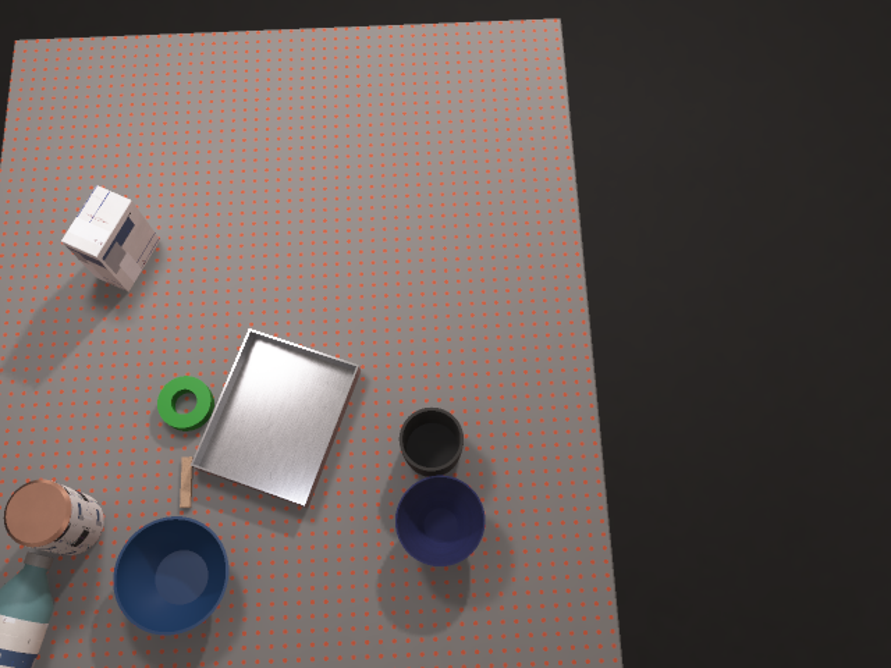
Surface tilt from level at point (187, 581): 0°
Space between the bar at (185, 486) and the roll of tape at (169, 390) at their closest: 3.4 cm
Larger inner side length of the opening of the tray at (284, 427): 17.8 cm
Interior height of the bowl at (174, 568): 4.4 cm
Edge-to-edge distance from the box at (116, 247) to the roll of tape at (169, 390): 14.4 cm
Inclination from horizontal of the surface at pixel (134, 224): 90°
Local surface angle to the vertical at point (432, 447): 90°
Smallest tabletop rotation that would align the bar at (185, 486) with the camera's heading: 1°
